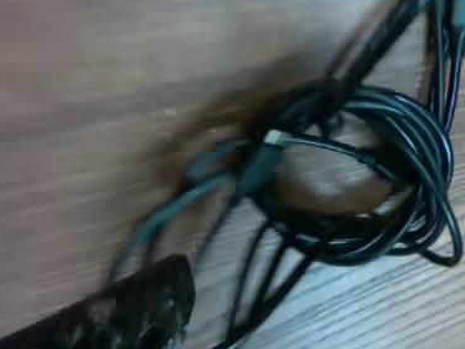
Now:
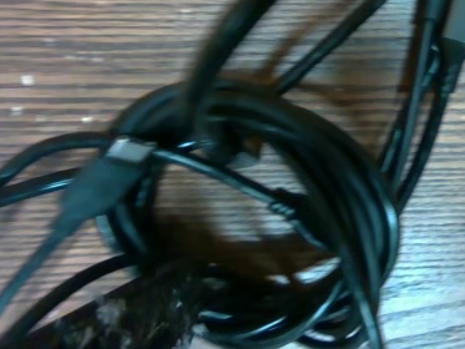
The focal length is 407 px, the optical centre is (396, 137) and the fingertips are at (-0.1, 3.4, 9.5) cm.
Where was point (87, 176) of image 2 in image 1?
[256, 159]
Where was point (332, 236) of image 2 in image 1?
[417, 169]
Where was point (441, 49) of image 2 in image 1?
[450, 32]
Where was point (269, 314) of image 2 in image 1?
[372, 235]
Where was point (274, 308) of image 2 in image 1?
[373, 230]
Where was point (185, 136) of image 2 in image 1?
[295, 125]
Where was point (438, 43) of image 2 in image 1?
[447, 28]
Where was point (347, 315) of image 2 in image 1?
[424, 222]
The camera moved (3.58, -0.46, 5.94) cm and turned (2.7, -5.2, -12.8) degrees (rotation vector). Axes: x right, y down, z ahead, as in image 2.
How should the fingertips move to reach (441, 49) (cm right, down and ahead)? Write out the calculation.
Match in image 1: (450, 32)
Lens distortion: small
With the camera's turn undone = (450, 32) rotated by (-2.7, 5.2, 12.8) degrees = (507, 69)
Shift in x = 507 - 441 = 66 px
Pixels from centre = 507 - 396 = 111 px
Depth = (focal length · move right - pixels from centre · move ahead) / shift = (407 · 3.58 - 111 · 5.94) / 66 = (1457.06 - 659.34) / 66 = 797.72 / 66 = 12.1 cm
Right of the camera = (x - centre x) · depth / focal length = (441 - 396) · 12.1 / 407 = 1.3 cm
Down from the camera = (y - centre y) · depth / focal length = (49 - 137) · 12.1 / 407 = -2.6 cm
From the fingertips = (right, down, depth) - fingertips = (1.3, -2.6, 12.1) - (-0.1, 3.4, 9.5) = (1.4, -6.0, 2.6) cm
Would the fingertips close on that exact spot? no
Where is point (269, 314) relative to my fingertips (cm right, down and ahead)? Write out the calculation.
Match in image 1: (372, 235)
Lens distortion: small
With the camera's turn undone = (372, 235) rotated by (-2.7, 5.2, 12.8) degrees = (385, 251)
Shift in x = 385 - 269 = 116 px
Pixels from centre = 385 - 396 = -11 px
Depth = (focal length · move right - pixels from centre · move ahead) / shift = (407 · 3.58 - (-11) · 5.94) / 116 = (1457.06 - (-65.34)) / 116 = 1522.4 / 116 = 13.1 cm
Right of the camera = (x - centre x) · depth / focal length = (269 - 396) · 13.1 / 407 = -4.1 cm
Down from the camera = (y - centre y) · depth / focal length = (314 - 137) · 13.1 / 407 = 5.7 cm
From the fingertips = (right, down, depth) - fingertips = (-4.1, 5.7, 13.1) - (-0.1, 3.4, 9.5) = (-4.0, 2.3, 3.6) cm
Would the fingertips close on that exact spot? no
